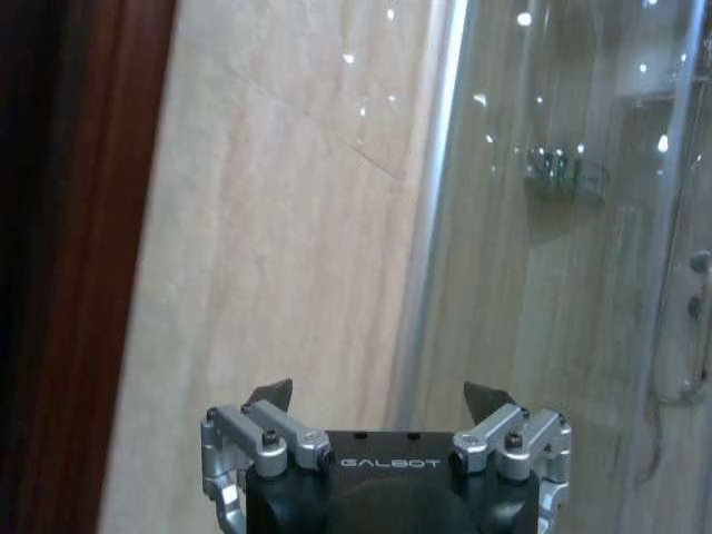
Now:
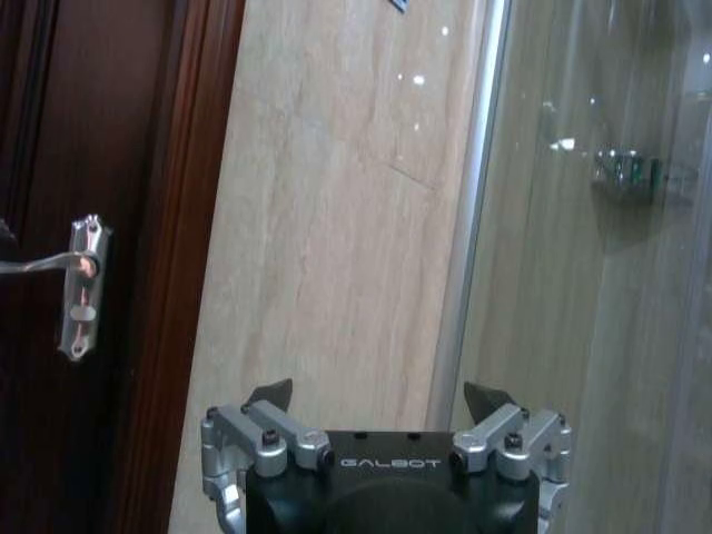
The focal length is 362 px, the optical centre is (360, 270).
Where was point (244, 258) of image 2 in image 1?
[187, 258]
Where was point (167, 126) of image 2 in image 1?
[76, 74]
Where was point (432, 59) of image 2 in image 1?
[399, 34]
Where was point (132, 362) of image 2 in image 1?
[24, 409]
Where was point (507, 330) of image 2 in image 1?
[470, 330]
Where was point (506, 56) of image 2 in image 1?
[469, 42]
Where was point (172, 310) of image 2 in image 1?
[89, 334]
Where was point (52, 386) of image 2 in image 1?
out of view
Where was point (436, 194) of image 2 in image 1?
[400, 183]
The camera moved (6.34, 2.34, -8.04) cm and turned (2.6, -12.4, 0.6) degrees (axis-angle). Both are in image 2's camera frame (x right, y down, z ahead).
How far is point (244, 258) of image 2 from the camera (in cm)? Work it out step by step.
In image 1: (187, 258)
Lens distortion: small
With the camera's turn undone = (187, 258) rotated by (-2.6, 12.4, -0.6) degrees = (276, 276)
Parallax in x = 276 - 244 = 32 px
Pixels from centre = 276 - 360 = -84 px
Depth = (focal length · move right - pixels from centre · move ahead) / parallax = (362 · 6.34 - (-84) · (-8.04)) / 32 = (2295.08 - 675.36) / 32 = 1619.72 / 32 = 50.6 cm
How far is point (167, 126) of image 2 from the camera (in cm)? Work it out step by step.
In image 1: (76, 74)
Lens distortion: small, but non-square pixels can throw off triangulation
Depth ≈ 44.5 cm
